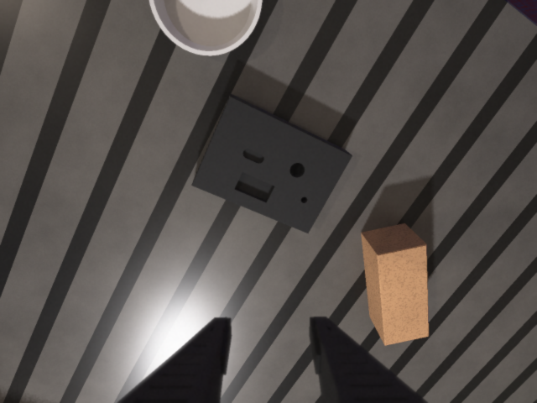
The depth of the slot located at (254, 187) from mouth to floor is 0.6 cm.
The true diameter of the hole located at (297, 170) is 1.2 cm.
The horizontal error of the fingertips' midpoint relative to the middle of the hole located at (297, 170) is 4.0 cm.
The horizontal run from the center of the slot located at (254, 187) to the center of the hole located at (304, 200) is 4.4 cm.
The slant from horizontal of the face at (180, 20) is 0 degrees.
